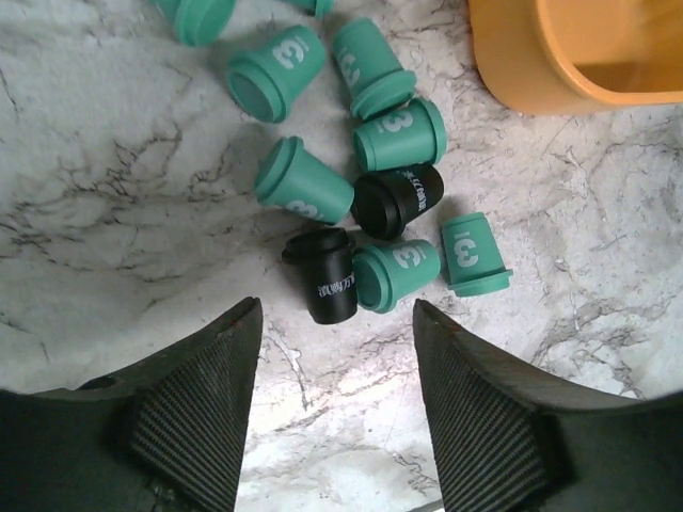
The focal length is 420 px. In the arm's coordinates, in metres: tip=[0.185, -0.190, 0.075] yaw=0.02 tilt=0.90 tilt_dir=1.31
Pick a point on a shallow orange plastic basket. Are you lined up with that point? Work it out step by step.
Shallow orange plastic basket: at (551, 56)
Spot straight below the gripper: (282, 288)
Offset right in the picture ≈ 0.111 m
Offset up in the picture ≈ 0.110 m
Picture right, in the arm's axes = (cos(yaw), sin(yaw)) = (cos(0.02), sin(0.02)) = (1.000, 0.020)
Picture up, in the arm's axes = (-sin(yaw), cos(yaw)) = (-0.020, 1.000)
Move = offset right * picture right + offset up * picture up = 0.111 * (1.000, 0.020) + 0.110 * (-0.020, 1.000) = (0.109, 0.112) m
Target = tip + move = (0.185, -0.190) + (0.109, 0.112) = (0.294, -0.078) m
Distance to move = sqrt(0.109^2 + 0.112^2) = 0.156 m
Lined up (within 0.02 m)? 0.156 >= 0.02, so no
